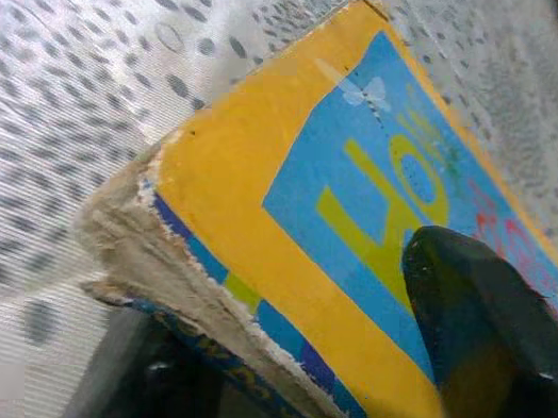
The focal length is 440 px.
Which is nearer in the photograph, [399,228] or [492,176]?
[399,228]

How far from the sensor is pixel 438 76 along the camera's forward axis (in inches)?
7.82

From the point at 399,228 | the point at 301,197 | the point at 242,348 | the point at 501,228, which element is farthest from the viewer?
the point at 501,228

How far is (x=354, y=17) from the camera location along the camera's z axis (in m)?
0.165

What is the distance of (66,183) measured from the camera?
0.320 ft

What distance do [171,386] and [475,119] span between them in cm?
19.1

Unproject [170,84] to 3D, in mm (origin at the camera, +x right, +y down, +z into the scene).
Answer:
(-30, -34, 121)

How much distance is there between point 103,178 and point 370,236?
6.3 cm

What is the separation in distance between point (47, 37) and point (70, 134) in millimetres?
29

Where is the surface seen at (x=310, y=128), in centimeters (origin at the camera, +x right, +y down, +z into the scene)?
(0.8, -2.0, 10.5)

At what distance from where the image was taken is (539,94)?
10.31 inches

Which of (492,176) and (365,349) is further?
(492,176)

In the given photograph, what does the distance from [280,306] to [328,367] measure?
0.013m

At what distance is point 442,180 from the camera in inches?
5.73

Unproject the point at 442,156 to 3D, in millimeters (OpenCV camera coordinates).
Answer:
(60, -19, 155)

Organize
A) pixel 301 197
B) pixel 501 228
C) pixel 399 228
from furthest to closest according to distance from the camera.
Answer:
pixel 501 228 → pixel 399 228 → pixel 301 197

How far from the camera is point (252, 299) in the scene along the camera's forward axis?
2.62 inches

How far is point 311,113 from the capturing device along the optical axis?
10.9 centimetres

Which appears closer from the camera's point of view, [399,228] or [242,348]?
[242,348]

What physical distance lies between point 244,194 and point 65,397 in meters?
0.049

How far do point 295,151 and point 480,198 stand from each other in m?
0.103

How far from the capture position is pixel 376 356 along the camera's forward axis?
0.261 feet

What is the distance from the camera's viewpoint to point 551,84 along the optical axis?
0.279 meters
